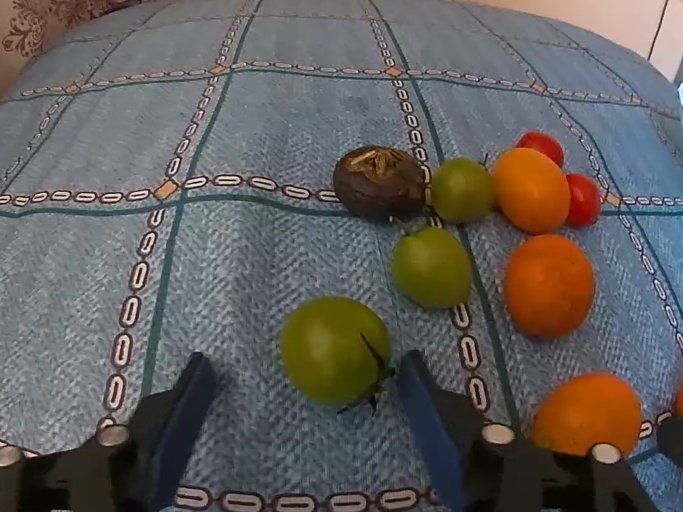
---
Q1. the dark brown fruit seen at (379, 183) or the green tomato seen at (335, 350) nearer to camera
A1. The green tomato.

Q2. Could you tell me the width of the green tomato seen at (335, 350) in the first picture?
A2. 3.1 cm.

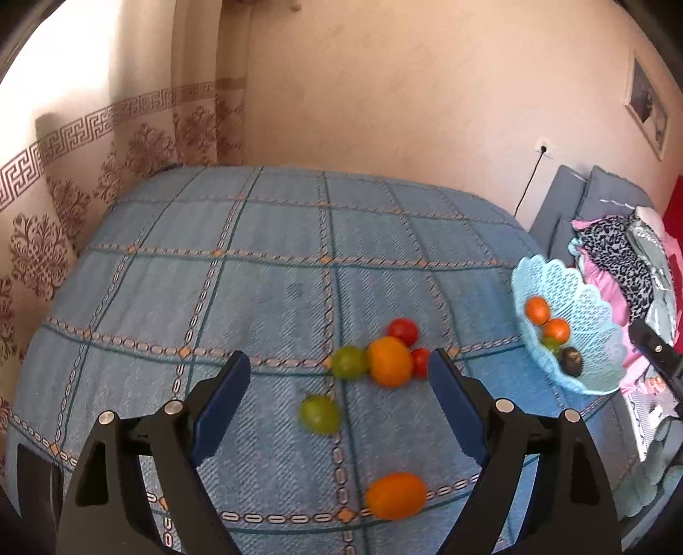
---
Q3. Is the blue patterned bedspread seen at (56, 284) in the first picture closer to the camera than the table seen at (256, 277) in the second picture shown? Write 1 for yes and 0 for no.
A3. 1

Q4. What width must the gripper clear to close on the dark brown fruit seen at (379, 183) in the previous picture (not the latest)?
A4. 4.1 cm.

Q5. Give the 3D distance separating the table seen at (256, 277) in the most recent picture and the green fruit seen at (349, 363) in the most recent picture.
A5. 13.6 cm.

